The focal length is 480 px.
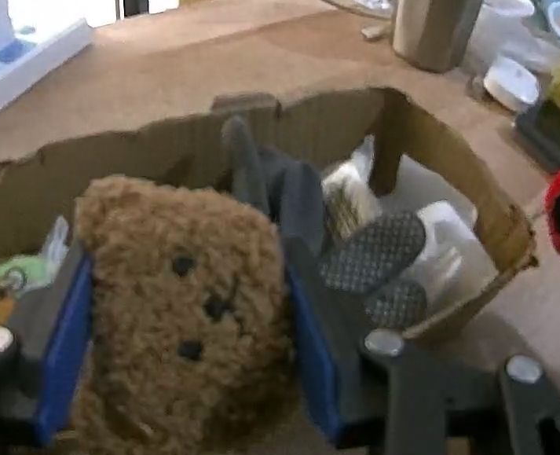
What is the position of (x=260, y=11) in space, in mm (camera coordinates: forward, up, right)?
(441, 211, -15)

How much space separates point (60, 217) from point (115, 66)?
191 millimetres

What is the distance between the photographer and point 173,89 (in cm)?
34.8

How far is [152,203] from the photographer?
110mm

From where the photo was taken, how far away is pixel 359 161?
0.746ft

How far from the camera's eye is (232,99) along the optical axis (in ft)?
0.74

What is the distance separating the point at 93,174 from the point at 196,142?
5.1 cm

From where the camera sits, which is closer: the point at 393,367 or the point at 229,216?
the point at 393,367

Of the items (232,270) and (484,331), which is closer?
(232,270)

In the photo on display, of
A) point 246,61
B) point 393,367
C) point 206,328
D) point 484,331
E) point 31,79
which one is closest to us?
point 393,367

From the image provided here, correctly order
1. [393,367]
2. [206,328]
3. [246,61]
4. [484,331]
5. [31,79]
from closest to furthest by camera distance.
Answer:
[393,367] < [206,328] < [484,331] < [31,79] < [246,61]

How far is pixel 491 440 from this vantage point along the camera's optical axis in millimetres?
72

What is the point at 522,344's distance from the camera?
0.24 metres

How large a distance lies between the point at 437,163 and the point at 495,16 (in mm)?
262

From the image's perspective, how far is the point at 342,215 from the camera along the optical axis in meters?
0.21

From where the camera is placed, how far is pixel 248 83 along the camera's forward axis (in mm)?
361

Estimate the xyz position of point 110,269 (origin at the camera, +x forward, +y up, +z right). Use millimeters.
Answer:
(102, -10, -37)

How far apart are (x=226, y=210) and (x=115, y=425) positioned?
5.6 cm

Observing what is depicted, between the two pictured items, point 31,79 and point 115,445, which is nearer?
point 115,445

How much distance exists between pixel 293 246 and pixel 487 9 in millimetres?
414

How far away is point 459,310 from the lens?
18.0 cm

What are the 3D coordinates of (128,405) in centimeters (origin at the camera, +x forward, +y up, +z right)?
(9.4, -3.9, -3.0)
